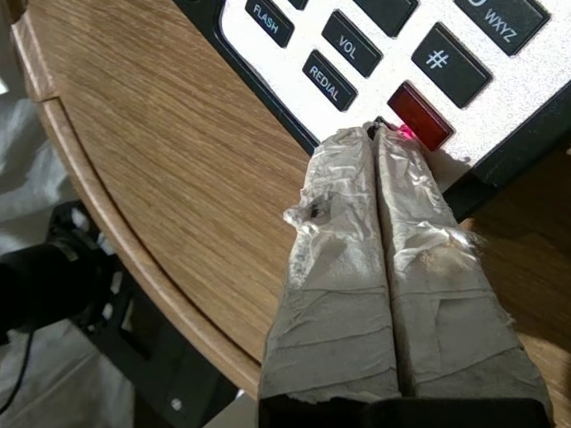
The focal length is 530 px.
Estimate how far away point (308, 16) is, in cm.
11.7
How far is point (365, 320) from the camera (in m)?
0.08
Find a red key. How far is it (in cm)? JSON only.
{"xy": [419, 115], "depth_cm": 11.0}
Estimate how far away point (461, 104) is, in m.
0.10
